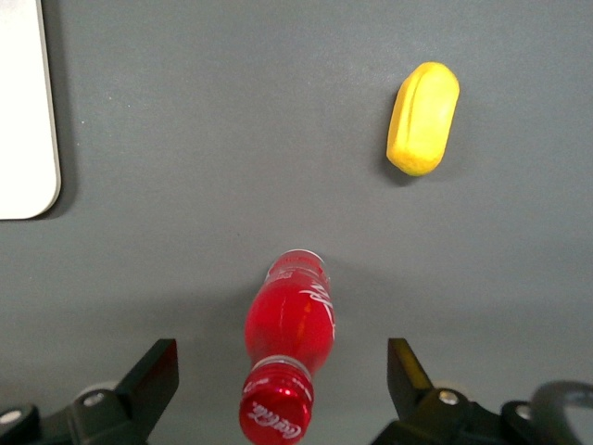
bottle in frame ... Yes
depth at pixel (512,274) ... 302 mm
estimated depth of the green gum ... Green gum not visible
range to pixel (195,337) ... 317 mm
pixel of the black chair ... Black chair not visible
